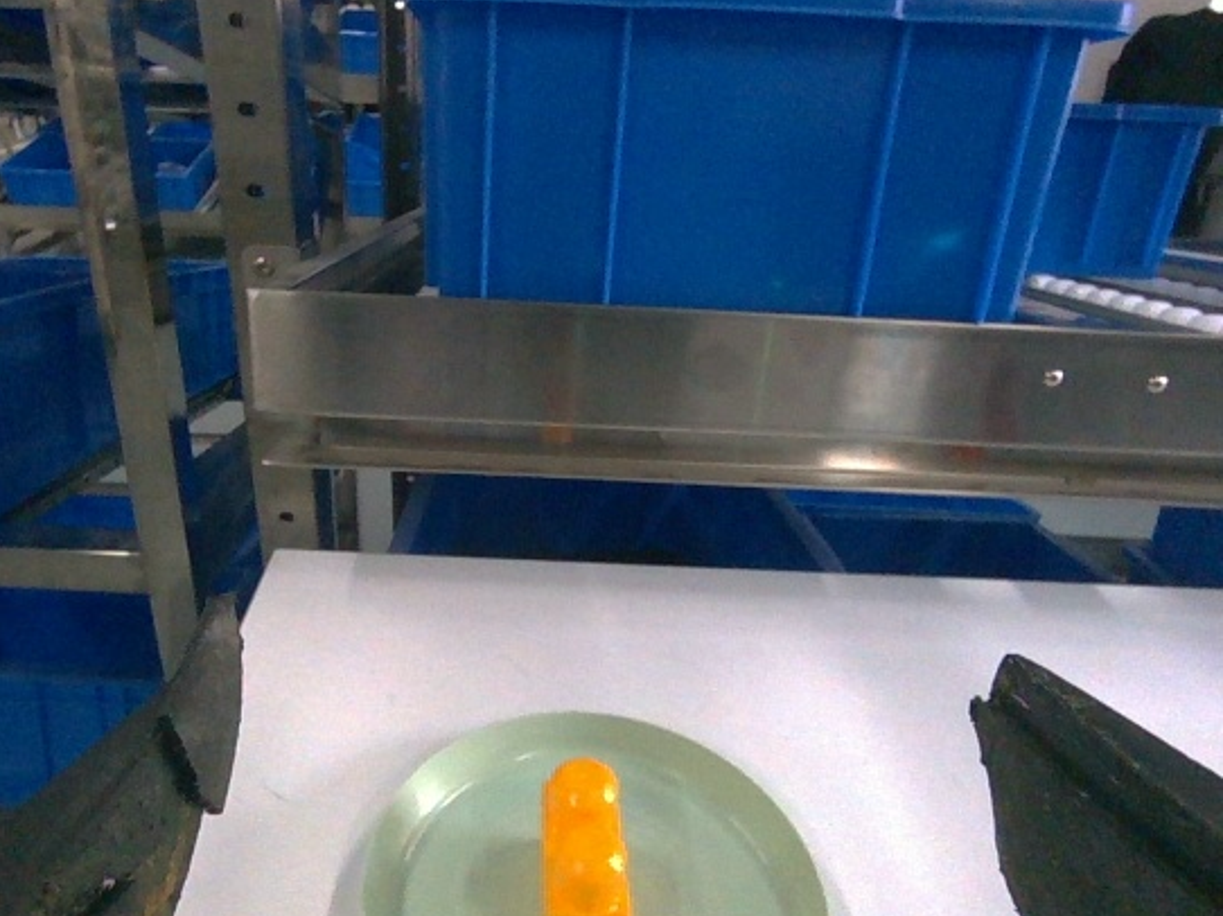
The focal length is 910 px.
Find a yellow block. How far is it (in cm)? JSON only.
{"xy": [585, 869], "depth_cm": 31.9}
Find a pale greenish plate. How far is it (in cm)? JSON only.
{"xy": [436, 887], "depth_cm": 36.8}
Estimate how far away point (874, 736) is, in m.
0.460
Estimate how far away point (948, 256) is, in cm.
47.3
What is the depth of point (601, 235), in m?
0.474
